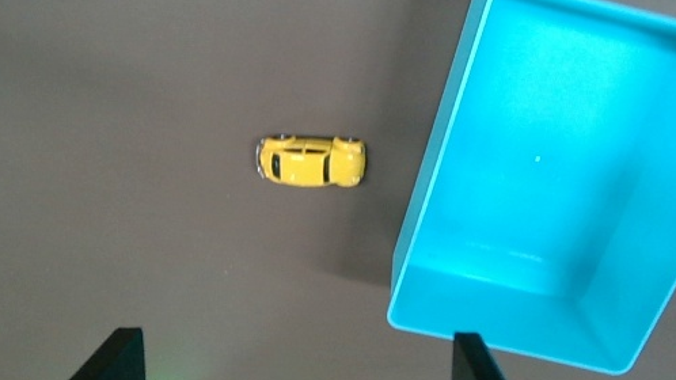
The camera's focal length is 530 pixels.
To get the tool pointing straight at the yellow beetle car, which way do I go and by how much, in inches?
0.8 left, 0.3 up
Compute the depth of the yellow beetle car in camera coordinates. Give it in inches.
20.3
